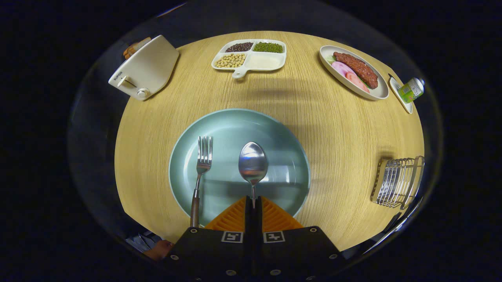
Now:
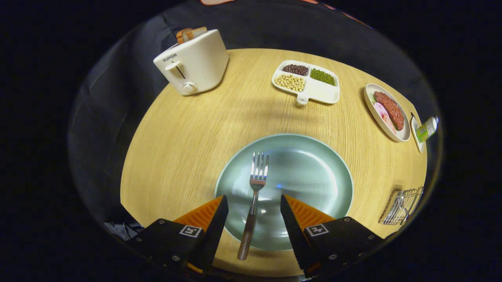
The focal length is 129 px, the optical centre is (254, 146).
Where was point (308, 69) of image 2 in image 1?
[252, 43]
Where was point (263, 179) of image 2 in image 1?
[208, 163]
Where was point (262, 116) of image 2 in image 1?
[203, 100]
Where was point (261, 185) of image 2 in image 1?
[205, 168]
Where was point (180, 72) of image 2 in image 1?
[131, 83]
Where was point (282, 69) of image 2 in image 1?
[225, 50]
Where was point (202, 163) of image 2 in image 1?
[163, 156]
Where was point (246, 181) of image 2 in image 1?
[195, 165]
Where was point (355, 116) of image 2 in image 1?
[309, 78]
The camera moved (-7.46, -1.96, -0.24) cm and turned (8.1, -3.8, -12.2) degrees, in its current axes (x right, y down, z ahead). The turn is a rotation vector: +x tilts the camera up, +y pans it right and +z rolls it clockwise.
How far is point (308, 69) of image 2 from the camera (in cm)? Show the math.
Match in image 1: (252, 43)
Lens distortion: too large to triangulate
Estimated depth ≈ 26.8 cm
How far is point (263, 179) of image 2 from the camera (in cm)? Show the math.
Match in image 1: (208, 163)
Lens distortion: too large to triangulate
Estimated depth ≈ 18.3 cm
